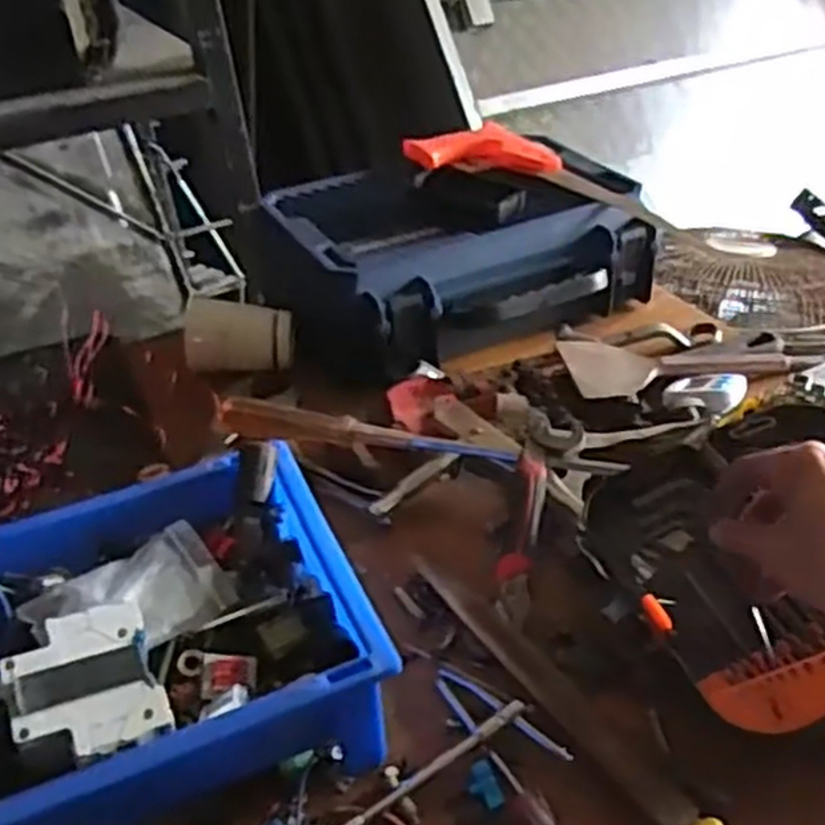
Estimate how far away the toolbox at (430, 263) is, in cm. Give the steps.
Opposite edges: (265, 304), (647, 216)
True size ≈ 37.6 cm
Size in the image = sqrt((647 - 265)^2 + (304 - 216)^2) = 392 px
Focal length ≈ 890 px
Distance = focal length * true size / size in the image = 890 * 37.6 / 392 = 85.4 cm
